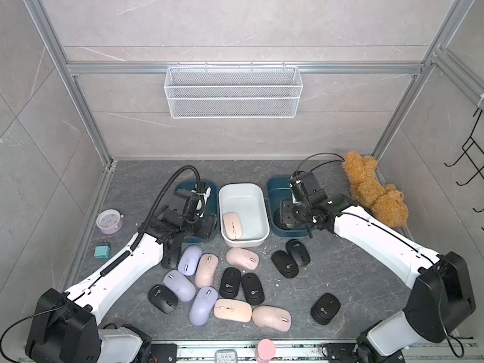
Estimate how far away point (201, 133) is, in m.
1.175
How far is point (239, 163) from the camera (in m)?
1.220
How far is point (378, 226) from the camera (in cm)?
53.3
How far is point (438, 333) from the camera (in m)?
0.439
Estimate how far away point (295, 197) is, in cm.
69.4
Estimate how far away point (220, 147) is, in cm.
122.6
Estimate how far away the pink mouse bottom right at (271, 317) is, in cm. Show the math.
Endpoints: (252, 311), (290, 323)
Real size ≈ 11.0 cm
Size in the image = √((290 − 252)² + (323 − 311)²) = 40 px
Focal length ≈ 280 px
Distance = focal length × real size ÷ size in the image = 280 × 11.0 ÷ 40 = 77.0 cm
